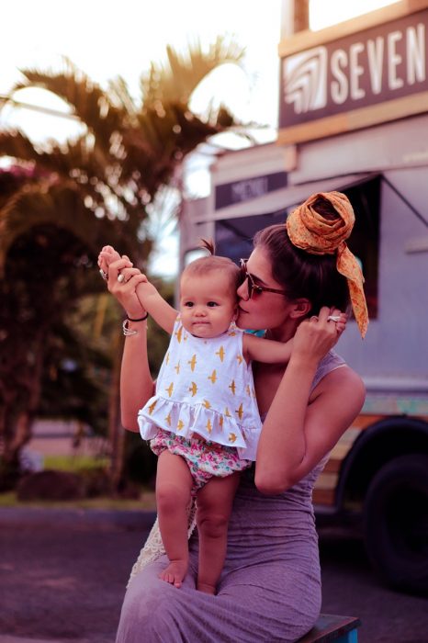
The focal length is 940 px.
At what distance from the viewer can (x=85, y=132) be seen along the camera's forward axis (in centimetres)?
923

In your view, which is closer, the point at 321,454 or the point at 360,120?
the point at 321,454

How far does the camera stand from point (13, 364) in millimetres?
10391

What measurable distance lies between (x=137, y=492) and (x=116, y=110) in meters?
3.75

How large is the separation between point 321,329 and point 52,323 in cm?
900

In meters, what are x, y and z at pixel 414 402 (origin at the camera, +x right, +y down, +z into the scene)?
(1.25, 0.51, 5.88)

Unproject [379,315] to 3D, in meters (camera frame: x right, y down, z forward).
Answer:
(1.08, -0.04, 6.15)

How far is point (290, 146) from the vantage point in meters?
6.84

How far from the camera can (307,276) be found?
223 centimetres

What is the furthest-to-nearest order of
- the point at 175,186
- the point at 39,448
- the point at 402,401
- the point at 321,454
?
1. the point at 39,448
2. the point at 175,186
3. the point at 402,401
4. the point at 321,454

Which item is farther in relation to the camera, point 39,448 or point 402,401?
point 39,448

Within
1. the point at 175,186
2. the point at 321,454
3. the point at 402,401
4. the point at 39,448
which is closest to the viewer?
the point at 321,454

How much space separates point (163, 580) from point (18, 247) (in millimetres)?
8382

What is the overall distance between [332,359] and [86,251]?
321 inches

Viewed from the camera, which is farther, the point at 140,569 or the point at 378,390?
the point at 378,390

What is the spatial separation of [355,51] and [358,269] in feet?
15.2

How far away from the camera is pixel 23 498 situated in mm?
9188

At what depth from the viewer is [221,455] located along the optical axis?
220 cm

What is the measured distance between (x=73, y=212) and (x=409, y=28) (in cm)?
406

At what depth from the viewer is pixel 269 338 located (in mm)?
2387

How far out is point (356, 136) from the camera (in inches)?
253

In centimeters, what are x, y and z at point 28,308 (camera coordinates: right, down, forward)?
(-208, -15, 1055)

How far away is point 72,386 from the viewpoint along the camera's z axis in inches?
450
